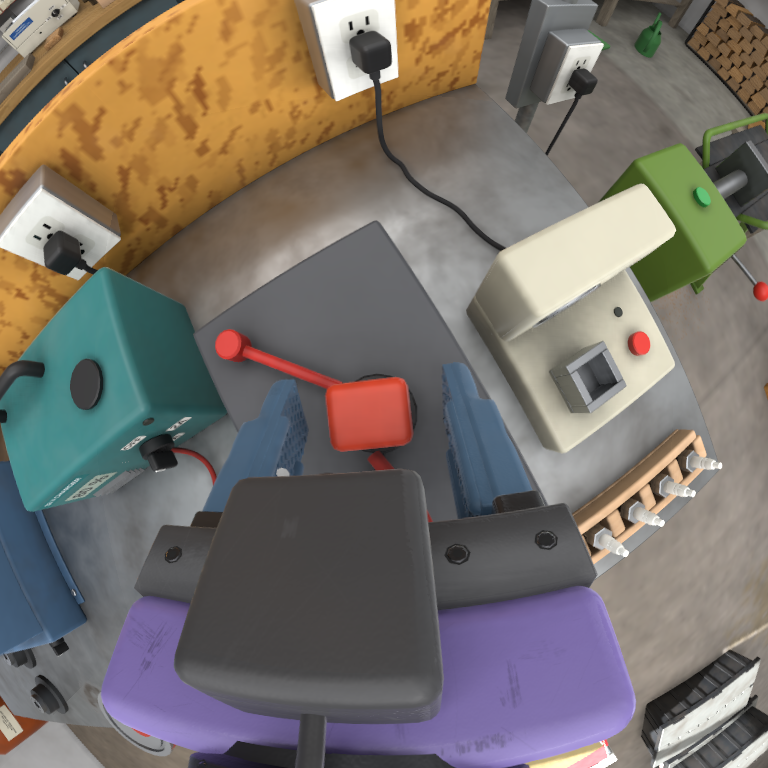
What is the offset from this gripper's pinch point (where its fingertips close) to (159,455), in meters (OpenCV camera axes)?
(-0.189, 0.056, 0.117)

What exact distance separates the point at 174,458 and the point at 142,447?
0.113 feet

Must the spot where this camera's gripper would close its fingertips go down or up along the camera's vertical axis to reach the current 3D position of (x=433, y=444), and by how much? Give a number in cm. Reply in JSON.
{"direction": "down", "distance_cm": 2.5}

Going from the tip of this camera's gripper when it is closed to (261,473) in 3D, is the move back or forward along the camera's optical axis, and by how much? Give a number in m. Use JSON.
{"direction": "back", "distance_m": 0.054}

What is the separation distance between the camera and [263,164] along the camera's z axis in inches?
14.09

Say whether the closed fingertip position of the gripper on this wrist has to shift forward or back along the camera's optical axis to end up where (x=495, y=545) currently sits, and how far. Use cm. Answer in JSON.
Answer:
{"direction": "back", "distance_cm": 9.4}

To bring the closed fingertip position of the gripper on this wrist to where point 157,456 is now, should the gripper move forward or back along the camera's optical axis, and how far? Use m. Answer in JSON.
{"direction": "forward", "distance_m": 0.113}

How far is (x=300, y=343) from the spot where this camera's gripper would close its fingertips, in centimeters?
6.0

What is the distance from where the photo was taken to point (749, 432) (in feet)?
3.591

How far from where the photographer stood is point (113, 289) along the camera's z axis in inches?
9.25

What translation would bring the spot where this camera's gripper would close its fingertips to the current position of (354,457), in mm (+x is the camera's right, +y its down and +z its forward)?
(-10, 32, 30)

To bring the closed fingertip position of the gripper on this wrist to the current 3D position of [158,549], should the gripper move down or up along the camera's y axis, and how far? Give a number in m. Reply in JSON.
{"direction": "down", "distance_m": 0.031}

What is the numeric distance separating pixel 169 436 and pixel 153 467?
3.3 centimetres

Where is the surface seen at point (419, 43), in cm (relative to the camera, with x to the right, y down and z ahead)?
(3.8, -36.5, 27.5)

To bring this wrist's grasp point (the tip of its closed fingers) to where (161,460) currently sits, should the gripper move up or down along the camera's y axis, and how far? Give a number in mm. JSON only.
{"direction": "down", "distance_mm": 60}

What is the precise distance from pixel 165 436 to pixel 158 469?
3.0cm

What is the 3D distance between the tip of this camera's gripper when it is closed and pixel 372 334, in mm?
47

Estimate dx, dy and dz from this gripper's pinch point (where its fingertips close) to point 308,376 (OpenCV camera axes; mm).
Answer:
(-33, -10, 26)

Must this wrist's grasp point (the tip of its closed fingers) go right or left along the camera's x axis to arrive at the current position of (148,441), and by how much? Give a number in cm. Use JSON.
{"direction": "left", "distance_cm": 19.5}

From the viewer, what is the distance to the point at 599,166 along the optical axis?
1.225 m
